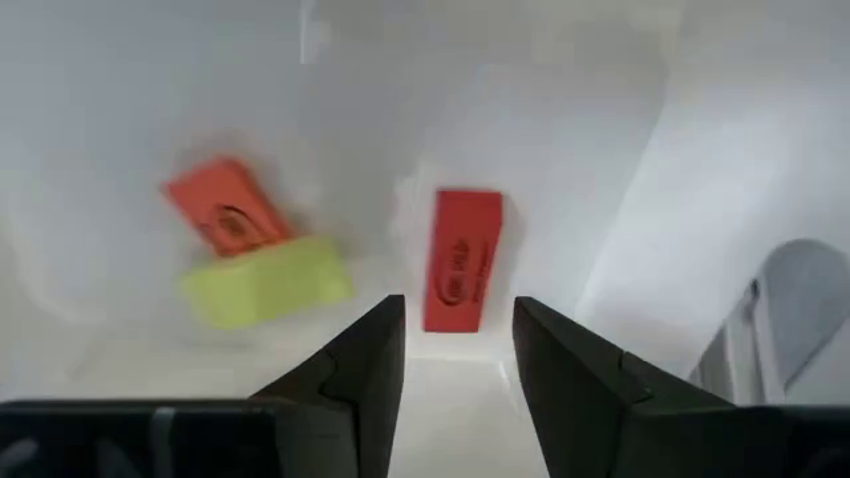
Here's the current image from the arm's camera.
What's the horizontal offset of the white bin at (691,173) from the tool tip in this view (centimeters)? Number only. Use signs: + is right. 7.3
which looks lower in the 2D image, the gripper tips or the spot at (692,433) the spot at (692,433)
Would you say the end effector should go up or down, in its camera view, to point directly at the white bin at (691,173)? up
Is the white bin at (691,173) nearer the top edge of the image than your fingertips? yes
